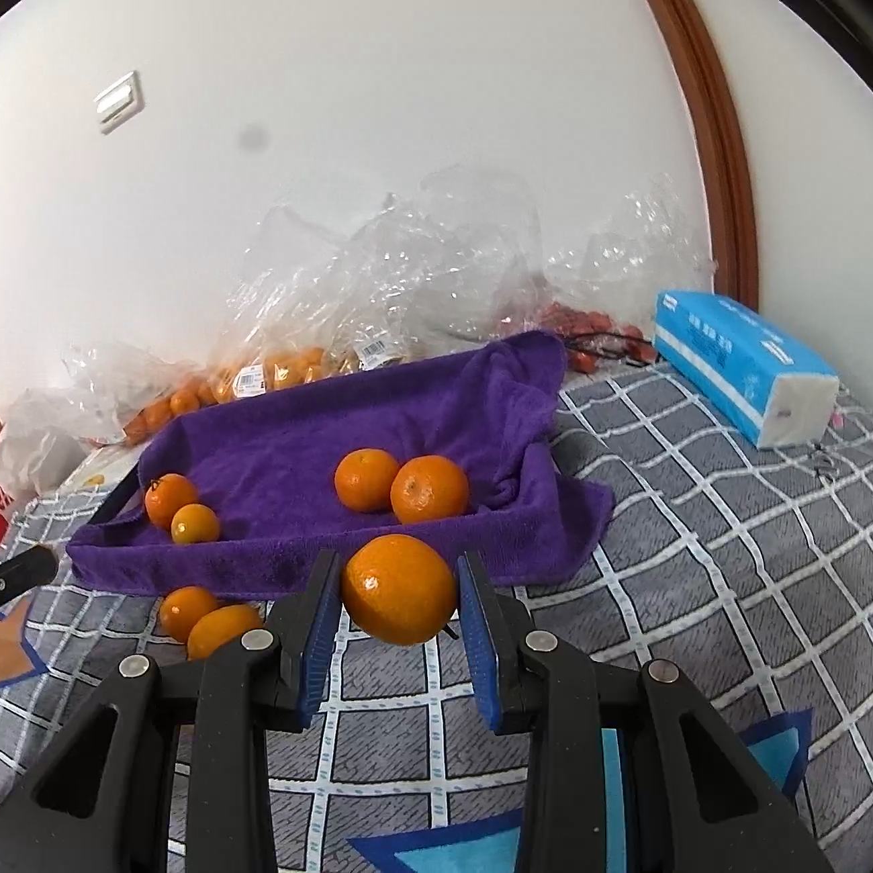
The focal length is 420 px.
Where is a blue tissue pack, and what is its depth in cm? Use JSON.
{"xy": [751, 380], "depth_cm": 18.4}
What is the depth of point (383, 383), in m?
0.354
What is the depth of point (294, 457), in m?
0.325
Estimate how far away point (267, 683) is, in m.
0.067
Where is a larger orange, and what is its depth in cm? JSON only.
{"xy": [366, 471], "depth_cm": 23.6}
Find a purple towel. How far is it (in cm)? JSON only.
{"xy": [262, 458], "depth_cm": 33.5}
